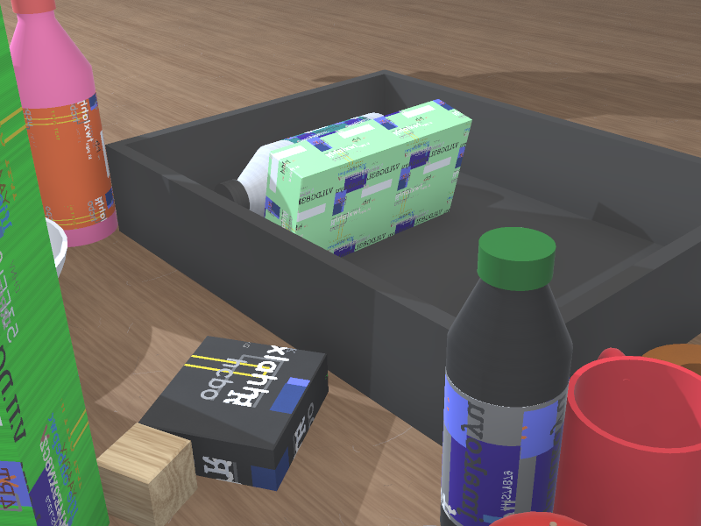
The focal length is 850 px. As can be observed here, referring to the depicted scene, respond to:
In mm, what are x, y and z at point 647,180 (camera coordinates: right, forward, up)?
(224, 639, 62)

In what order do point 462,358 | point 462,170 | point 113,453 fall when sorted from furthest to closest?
point 462,170
point 113,453
point 462,358

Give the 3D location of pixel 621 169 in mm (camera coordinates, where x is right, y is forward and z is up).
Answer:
(209, 653, 72)

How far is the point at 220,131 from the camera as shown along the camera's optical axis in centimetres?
71.7

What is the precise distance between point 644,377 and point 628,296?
0.078m

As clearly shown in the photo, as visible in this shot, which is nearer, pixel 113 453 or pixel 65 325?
pixel 65 325

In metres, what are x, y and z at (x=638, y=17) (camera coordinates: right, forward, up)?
(0.456, 1.345, 0.390)

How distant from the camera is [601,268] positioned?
2.029ft

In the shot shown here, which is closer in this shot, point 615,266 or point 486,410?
point 486,410

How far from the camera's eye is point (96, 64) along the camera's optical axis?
1.162m

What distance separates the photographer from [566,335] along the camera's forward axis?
347 millimetres

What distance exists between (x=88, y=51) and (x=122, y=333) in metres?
0.788

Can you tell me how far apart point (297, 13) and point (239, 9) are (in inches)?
4.41

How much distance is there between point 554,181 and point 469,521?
1.294ft

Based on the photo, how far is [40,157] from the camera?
25.13 inches

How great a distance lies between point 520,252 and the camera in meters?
0.328

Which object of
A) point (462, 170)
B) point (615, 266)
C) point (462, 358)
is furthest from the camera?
point (462, 170)

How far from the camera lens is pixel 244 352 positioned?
1.601 feet

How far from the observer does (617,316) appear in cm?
45.8

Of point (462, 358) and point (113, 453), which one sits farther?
point (113, 453)

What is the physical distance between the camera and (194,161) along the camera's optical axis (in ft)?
2.332

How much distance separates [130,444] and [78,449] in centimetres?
4.2

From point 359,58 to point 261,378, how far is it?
2.552 ft
